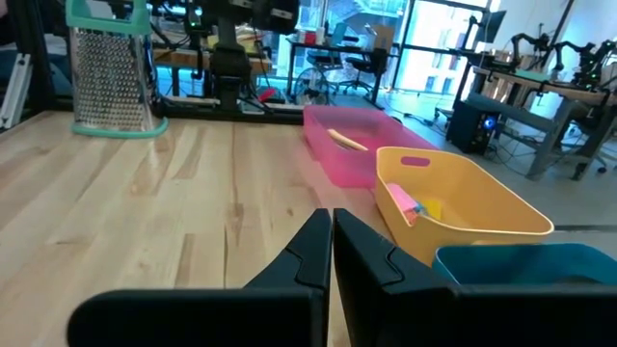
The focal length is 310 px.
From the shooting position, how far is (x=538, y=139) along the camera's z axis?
3.175m

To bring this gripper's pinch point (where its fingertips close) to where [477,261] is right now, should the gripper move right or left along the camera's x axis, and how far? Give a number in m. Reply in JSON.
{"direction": "right", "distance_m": 0.150}

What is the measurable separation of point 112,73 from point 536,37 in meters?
4.548

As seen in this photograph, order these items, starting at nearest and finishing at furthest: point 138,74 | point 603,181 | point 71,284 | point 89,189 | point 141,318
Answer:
point 141,318, point 71,284, point 89,189, point 138,74, point 603,181

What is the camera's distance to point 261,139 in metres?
0.646

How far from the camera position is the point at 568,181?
307.1cm

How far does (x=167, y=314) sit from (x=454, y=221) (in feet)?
1.540

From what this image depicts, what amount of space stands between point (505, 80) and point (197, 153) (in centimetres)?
376.4

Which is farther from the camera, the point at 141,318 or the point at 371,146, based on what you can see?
the point at 371,146

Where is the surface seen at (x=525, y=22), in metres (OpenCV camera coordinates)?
(2.581, -1.760, 3.661)

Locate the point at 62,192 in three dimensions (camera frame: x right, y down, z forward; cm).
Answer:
(-30.4, 2.5, 38.7)

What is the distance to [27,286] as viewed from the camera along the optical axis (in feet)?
0.859

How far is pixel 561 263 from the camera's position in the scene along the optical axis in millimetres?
309

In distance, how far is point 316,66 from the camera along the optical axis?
3.934 metres

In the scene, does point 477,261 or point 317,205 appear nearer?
point 477,261

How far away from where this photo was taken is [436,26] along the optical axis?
4499 mm

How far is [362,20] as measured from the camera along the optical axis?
419.3cm

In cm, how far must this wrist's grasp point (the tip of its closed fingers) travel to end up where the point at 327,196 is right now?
36.1

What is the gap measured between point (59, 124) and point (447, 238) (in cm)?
66.9

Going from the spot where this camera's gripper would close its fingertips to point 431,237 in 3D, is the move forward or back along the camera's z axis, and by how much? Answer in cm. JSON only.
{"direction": "forward", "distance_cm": 19.1}

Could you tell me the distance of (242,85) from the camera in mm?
710

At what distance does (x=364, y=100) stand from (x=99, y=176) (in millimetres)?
4325

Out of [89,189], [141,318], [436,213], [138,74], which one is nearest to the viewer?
[141,318]

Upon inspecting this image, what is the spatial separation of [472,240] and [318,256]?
0.270 m

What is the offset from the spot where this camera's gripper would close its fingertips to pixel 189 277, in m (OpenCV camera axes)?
(-0.121, 0.080, 0.186)

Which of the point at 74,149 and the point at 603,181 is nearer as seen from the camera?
the point at 74,149

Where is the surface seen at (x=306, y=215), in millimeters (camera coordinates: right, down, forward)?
(-1, 57, 416)
